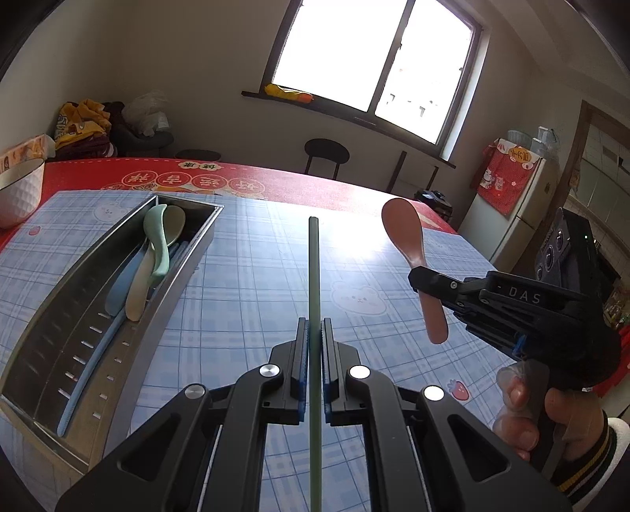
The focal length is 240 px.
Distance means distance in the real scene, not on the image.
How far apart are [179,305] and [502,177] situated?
6.631 feet

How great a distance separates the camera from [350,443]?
130 millimetres

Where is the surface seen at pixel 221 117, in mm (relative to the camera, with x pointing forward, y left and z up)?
(989, 453, 720)

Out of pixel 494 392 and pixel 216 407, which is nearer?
pixel 216 407

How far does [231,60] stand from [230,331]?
4.119 ft

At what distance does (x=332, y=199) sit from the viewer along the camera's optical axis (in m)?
0.50

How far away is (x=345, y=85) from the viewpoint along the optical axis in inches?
45.98

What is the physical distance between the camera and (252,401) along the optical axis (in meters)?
0.06

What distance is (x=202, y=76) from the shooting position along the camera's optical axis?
0.82 m

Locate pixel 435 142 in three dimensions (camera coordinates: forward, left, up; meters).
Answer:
(1.555, -0.958, 0.936)

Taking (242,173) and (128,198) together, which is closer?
(128,198)

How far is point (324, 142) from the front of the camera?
1166 millimetres

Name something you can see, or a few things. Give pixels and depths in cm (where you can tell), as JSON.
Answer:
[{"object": "blue stick", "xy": [85, 377]}, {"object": "table", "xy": [244, 299], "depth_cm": 21.3}, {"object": "thin green stick", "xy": [314, 275]}, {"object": "white bowl", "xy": [19, 192]}, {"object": "green spoon", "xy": [158, 241], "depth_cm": 19.1}, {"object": "cream spoon", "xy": [137, 284], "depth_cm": 16.0}]

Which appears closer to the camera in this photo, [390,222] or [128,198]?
[390,222]

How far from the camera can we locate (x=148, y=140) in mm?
729

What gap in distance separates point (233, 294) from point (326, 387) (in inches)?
6.26

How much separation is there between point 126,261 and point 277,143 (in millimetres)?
1150

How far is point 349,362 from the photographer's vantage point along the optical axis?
0.284 ft
